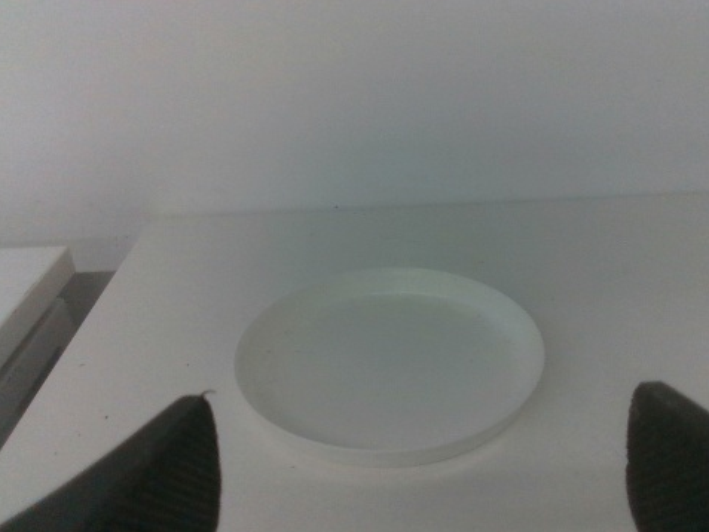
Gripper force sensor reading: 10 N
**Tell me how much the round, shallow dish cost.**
I can't tell the dish's price from a photo.

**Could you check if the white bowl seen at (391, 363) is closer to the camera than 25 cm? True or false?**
false

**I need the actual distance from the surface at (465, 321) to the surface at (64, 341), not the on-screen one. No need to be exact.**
About 34 cm apart.

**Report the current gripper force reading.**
The gripper force sensor reads 10 N.

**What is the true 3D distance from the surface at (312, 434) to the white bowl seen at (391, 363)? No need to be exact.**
roughly 8 cm

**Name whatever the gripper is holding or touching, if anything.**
Nothing.

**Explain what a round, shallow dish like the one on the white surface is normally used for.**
It is normally used for holding or serving food or small items.

